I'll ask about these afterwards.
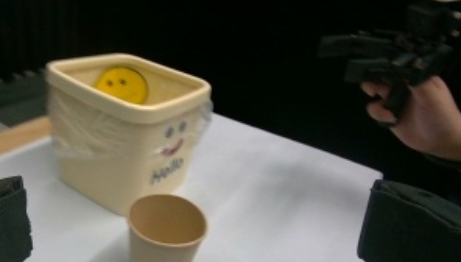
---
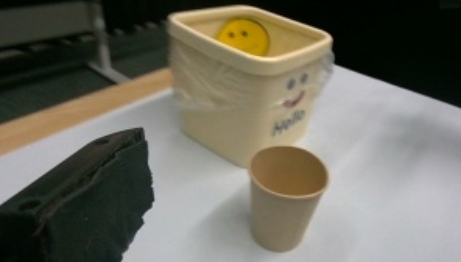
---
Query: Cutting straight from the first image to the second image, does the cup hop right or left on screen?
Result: right
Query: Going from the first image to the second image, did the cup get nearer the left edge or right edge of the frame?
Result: right edge
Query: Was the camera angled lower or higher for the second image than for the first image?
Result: lower
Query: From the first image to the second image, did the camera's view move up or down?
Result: down
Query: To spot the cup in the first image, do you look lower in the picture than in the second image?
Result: yes
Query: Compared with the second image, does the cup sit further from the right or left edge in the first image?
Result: right
